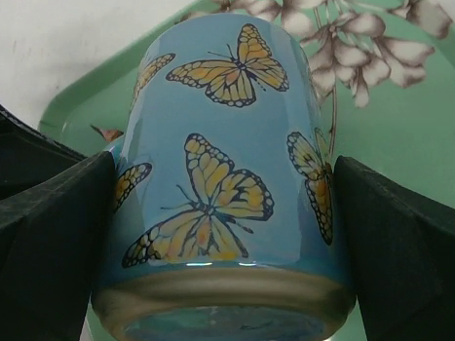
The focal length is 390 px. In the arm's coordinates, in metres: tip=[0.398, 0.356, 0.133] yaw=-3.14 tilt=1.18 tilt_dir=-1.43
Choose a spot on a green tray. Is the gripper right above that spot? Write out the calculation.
Green tray: at (439, 118)
Spot straight below the gripper: (225, 164)
Gap right in the image ≈ 0.100 m
Gap up in the image ≈ 0.042 m
Image right, in the arm's axes = (cos(yaw), sin(yaw)) = (cos(-3.14), sin(-3.14)) = (-1.000, -0.002)
Image up, in the arm's axes = (-sin(yaw), cos(yaw)) = (0.002, -1.000)
Move = gap right * image right + gap up * image up = 0.100 * (-1.000, -0.002) + 0.042 * (0.002, -1.000) = (-0.100, -0.042) m
Target = tip + move = (0.398, 0.356) + (-0.100, -0.042) = (0.298, 0.314) m
Distance to move = sqrt((-0.100)^2 + (-0.042)^2) = 0.108 m
Lined up (within 0.02 m)? 0.108 >= 0.02, so no
